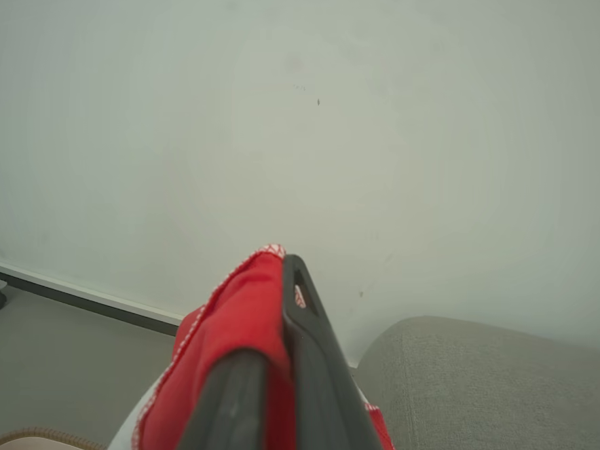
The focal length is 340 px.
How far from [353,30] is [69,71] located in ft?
1.714

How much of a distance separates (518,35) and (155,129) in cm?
59.1

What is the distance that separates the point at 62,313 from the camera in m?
0.801

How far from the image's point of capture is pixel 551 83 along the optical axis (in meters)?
0.469

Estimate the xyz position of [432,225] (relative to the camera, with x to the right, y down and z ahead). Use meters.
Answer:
(0.228, 0.002, 0.572)

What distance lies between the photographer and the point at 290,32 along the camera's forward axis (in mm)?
524

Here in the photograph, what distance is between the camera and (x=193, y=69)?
575mm

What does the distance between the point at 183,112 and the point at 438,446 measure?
2.025 ft

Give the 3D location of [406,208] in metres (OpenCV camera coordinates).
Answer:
(0.183, -0.028, 0.572)

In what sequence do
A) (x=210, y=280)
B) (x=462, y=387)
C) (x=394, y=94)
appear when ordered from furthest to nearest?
(x=210, y=280), (x=394, y=94), (x=462, y=387)

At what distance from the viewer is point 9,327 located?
2.393ft

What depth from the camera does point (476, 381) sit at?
36.0 centimetres

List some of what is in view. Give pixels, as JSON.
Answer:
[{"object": "red fabric", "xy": [239, 317]}]

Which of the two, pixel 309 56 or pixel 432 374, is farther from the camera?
pixel 309 56

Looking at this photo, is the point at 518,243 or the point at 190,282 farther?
the point at 190,282

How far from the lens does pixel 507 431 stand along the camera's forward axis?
0.299m

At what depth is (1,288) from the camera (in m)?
0.765

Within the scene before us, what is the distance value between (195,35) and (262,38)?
0.113m
